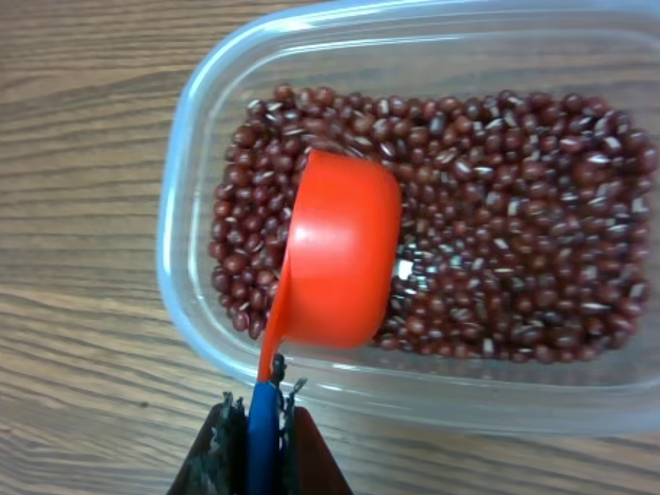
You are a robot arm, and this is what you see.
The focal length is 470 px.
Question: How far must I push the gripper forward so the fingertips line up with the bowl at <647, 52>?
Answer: 120 millimetres in the pointing direction.

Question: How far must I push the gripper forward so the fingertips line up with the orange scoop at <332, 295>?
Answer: 40 millimetres in the pointing direction.

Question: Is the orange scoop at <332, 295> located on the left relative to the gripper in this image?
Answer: no

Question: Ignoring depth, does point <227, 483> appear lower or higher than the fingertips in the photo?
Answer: Point <227, 483> is lower in the photo.

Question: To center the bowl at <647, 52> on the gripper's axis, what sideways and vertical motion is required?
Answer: Shift 139 millimetres right and 69 millimetres up.

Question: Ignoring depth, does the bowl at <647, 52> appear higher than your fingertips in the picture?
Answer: Yes.

